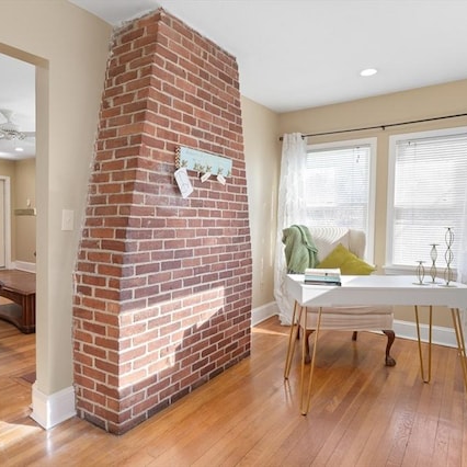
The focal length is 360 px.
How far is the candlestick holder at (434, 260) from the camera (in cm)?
236.5
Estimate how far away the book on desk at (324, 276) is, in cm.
227.0
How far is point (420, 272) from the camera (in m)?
2.32
